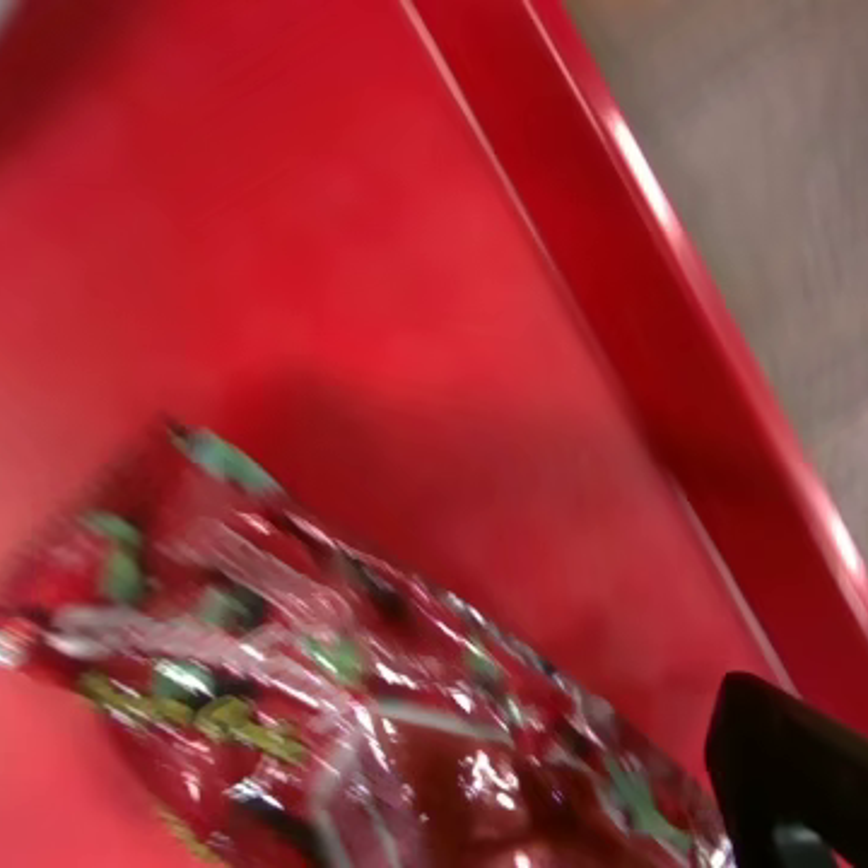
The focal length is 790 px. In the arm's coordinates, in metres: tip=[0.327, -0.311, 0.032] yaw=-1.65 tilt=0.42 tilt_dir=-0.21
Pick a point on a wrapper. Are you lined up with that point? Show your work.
Wrapper: pixel (348, 731)
Where the gripper would land: (324, 644)
Offset right in the picture ≈ 0.004 m
Offset up in the picture ≈ -0.014 m
Picture right, in the arm's axes = (cos(yaw), sin(yaw)) = (cos(-1.65), sin(-1.65)) = (-0.079, -0.997)
Picture up, in the arm's axes = (-sin(yaw), cos(yaw)) = (0.997, -0.079)
Move = offset right * picture right + offset up * picture up = 0.004 * (-0.079, -0.997) + (-0.014) * (0.997, -0.079) = (-0.014, -0.003) m
New position = tip + move = (0.327, -0.311) + (-0.014, -0.003) = (0.313, -0.314) m
Length of the move = sqrt((-0.014)^2 + (-0.003)^2) = 0.014 m
Lined up (within 0.02 m)? 0.014 < 0.02, so yes
